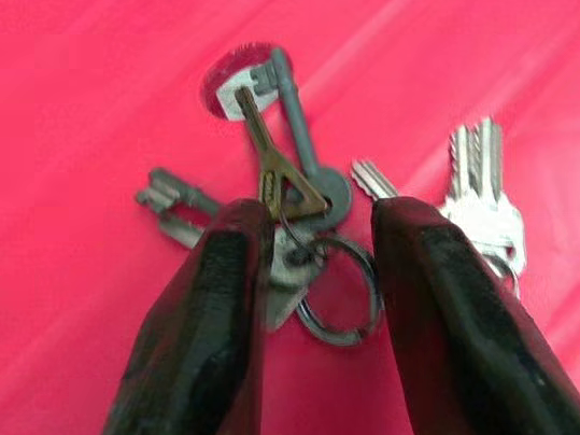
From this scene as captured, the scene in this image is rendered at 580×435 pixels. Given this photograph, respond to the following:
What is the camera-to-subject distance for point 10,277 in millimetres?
124

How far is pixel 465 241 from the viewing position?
7.6 cm

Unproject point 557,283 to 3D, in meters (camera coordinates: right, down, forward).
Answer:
(0.064, 0.016, 0.101)

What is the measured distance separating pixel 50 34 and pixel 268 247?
0.137 m

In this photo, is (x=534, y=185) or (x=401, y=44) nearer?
(x=534, y=185)

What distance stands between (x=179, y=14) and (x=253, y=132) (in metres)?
0.067

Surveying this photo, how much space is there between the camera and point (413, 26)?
0.445 feet

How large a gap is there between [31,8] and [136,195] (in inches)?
4.20

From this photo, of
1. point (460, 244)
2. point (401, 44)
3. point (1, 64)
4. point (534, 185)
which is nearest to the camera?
point (460, 244)

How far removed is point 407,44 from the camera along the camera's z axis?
0.133 meters

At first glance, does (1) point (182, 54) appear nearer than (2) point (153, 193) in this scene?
No

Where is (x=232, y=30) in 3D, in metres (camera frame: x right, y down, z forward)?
(-0.020, -0.064, 0.149)

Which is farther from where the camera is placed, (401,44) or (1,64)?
(1,64)

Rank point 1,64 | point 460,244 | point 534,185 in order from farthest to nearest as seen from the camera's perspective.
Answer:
point 1,64
point 534,185
point 460,244

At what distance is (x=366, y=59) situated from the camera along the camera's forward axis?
0.133 m

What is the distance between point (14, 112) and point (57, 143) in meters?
0.025

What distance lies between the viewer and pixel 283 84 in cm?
12.9

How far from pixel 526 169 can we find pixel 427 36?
5.2 cm

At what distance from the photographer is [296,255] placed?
11.6 centimetres

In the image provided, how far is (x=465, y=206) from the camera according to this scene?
0.386 ft

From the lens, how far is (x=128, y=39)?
0.156m

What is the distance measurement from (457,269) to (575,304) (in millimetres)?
56

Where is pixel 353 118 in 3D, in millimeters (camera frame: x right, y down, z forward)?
(18, -29, 126)
